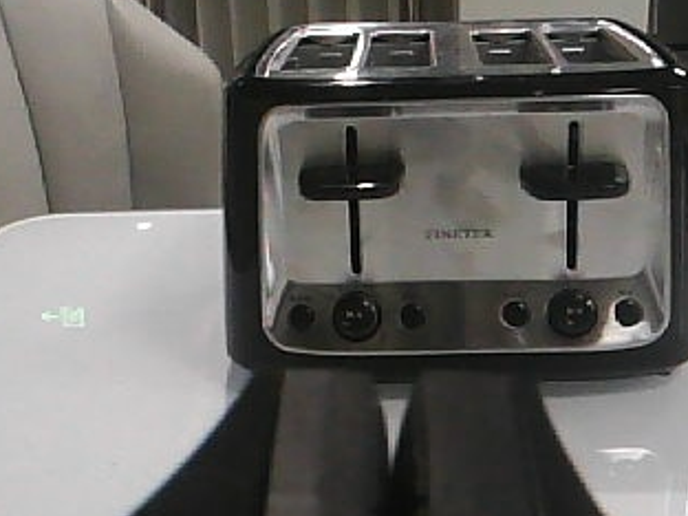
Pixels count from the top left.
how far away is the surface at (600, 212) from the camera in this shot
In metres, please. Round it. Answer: 0.56 m
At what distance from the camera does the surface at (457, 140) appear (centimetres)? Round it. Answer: 56 cm
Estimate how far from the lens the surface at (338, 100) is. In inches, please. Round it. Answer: 22 in
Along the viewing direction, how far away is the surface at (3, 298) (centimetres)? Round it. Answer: 78 cm
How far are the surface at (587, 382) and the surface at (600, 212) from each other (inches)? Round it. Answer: 4 in
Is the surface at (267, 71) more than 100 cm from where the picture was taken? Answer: No
